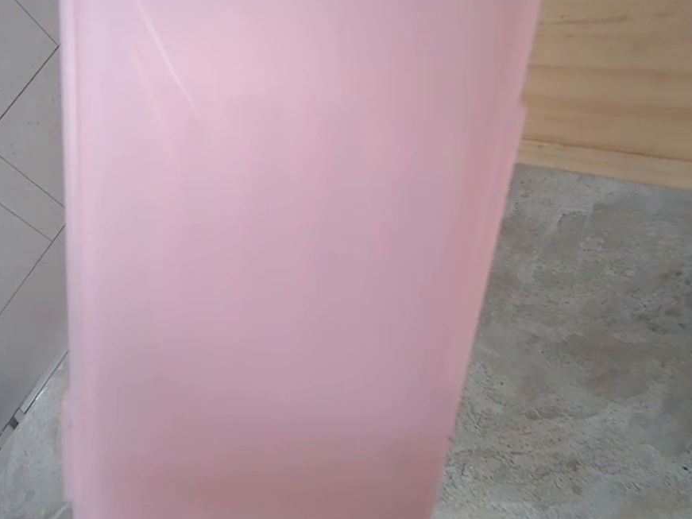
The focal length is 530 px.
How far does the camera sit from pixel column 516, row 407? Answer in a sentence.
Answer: That's 38 cm.
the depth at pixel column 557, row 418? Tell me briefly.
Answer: 37 cm.
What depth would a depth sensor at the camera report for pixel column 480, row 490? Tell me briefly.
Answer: 36 cm or so.
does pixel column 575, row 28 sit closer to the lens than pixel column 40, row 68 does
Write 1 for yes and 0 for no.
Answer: 1
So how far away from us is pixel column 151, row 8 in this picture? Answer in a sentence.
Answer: Its depth is about 7 cm.
